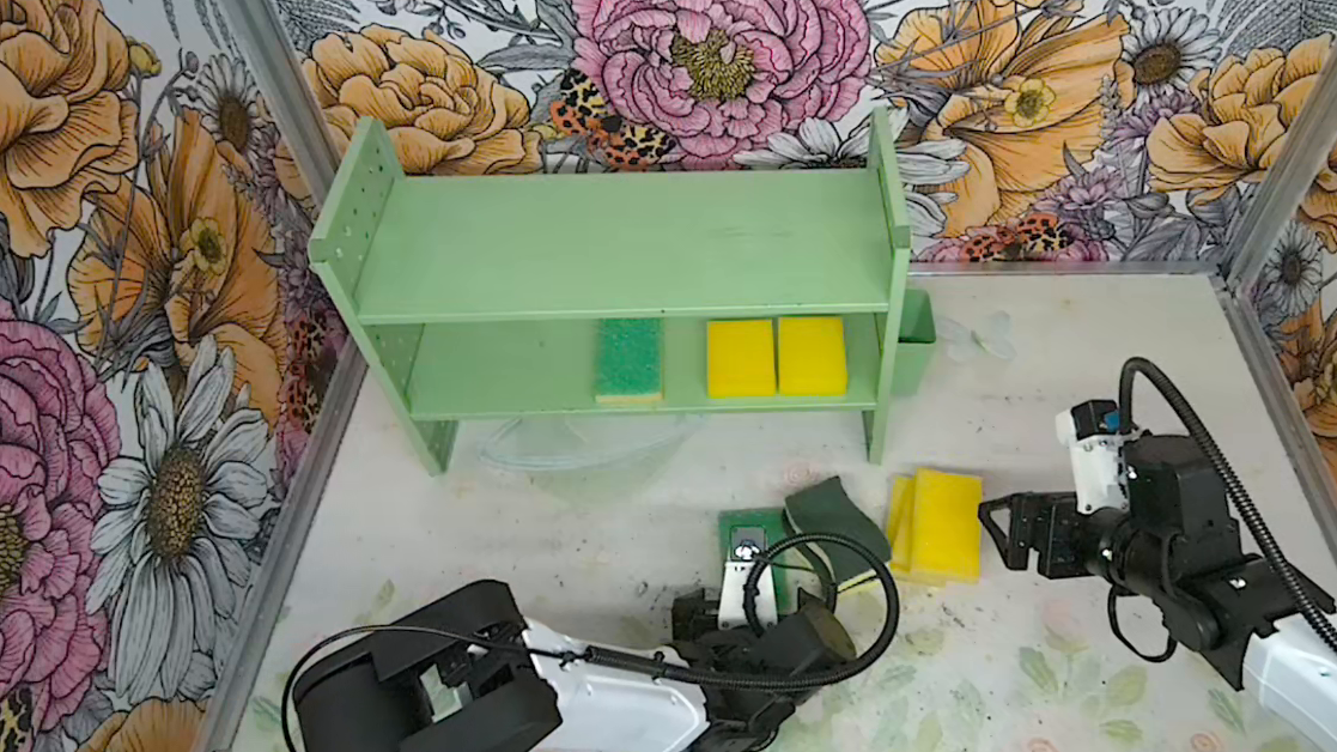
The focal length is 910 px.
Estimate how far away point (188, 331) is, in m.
0.886
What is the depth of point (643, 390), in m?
0.931
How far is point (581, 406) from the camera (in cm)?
94.1
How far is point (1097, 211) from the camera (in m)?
1.229
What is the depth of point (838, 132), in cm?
112.2
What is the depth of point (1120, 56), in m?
1.050
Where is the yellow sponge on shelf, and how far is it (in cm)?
(812, 349), 95.6 cm
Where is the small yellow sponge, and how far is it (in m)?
(740, 353), 0.951 m
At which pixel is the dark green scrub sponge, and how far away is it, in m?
(826, 501), 0.962 m
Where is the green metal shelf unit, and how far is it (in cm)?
(457, 326), 101.3 cm
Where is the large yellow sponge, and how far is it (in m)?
(935, 540), 0.916 m
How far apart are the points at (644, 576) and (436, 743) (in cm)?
50.1
